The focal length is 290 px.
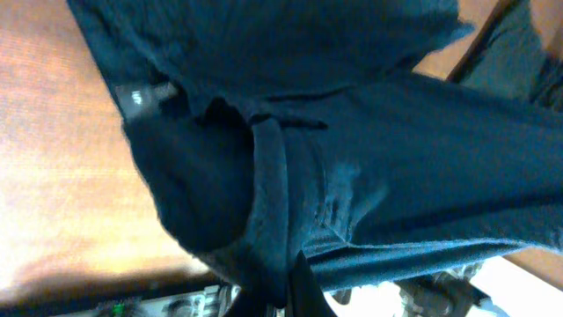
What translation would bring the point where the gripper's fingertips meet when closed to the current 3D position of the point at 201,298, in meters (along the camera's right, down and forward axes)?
(-0.105, 0.146, 0.273)

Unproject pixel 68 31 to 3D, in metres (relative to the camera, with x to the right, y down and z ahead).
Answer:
(-0.186, -0.111, 0.245)

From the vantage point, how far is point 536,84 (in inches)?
25.70

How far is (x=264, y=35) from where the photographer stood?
326mm

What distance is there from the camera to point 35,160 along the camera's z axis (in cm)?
26.2

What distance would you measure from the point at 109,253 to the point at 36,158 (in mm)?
125

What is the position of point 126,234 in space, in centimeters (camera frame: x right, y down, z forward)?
(-17.8, 8.6, 32.2)

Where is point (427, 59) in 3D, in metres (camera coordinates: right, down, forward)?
(0.235, -0.163, 0.462)

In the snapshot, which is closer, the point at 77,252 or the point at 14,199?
the point at 14,199

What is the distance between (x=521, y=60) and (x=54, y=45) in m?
0.78

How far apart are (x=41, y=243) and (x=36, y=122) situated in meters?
0.12

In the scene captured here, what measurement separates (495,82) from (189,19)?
588 millimetres

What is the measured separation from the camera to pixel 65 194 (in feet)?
0.92

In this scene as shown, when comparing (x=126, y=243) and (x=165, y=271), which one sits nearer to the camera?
(x=126, y=243)

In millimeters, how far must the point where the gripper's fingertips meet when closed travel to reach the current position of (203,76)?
244

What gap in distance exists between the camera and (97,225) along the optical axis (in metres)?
0.30

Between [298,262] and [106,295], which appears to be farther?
[106,295]

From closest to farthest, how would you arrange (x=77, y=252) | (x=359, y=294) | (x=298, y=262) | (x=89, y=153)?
(x=298, y=262) < (x=89, y=153) < (x=77, y=252) < (x=359, y=294)

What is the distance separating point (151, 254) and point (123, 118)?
169 mm

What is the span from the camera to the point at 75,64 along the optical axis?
25.4 cm

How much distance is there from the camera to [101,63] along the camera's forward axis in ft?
0.86

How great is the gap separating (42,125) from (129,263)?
0.579ft

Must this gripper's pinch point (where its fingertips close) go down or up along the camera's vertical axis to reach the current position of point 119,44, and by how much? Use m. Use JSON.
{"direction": "up", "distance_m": 0.141}

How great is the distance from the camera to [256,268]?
7.8cm

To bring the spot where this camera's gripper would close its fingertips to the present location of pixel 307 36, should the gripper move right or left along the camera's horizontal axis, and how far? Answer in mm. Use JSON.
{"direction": "right", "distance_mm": 31}

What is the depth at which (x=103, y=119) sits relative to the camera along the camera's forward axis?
0.909ft

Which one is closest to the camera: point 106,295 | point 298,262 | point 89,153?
point 298,262
